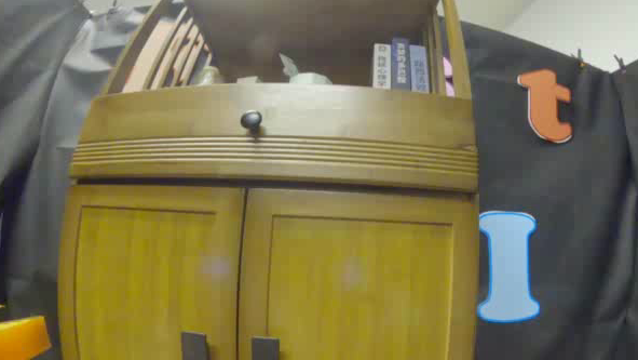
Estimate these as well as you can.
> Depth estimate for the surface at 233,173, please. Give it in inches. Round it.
16 inches
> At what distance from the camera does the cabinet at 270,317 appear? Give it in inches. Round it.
14 inches
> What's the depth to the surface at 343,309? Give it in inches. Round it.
14 inches
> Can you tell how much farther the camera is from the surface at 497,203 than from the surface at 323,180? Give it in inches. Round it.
19 inches
